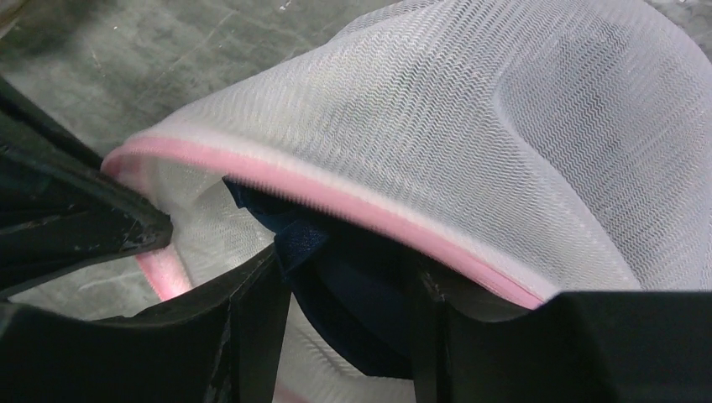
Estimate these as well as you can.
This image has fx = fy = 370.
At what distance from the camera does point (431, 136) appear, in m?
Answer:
0.117
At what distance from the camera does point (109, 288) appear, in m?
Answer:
0.186
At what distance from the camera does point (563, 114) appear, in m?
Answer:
0.137
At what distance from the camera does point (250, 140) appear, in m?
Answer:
0.105
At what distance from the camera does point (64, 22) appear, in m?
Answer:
0.171
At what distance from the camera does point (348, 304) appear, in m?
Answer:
0.137
